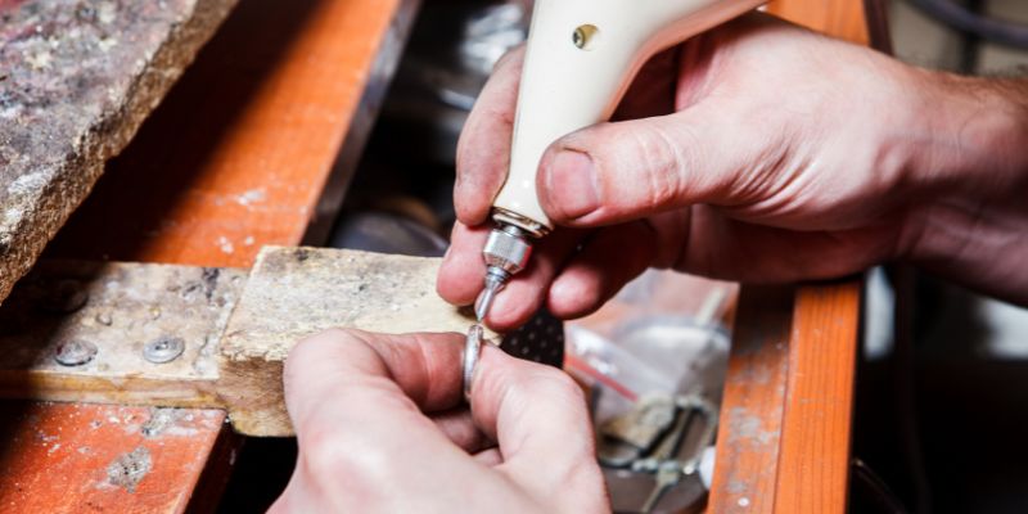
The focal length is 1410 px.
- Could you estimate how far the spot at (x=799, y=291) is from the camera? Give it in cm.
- approx. 45.4 cm
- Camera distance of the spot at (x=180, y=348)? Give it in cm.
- approx. 37.3 cm
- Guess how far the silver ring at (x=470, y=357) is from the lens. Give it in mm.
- approx. 359 mm
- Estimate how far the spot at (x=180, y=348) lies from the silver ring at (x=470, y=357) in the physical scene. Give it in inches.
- approx. 3.1 in
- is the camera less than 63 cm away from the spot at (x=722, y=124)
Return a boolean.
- true
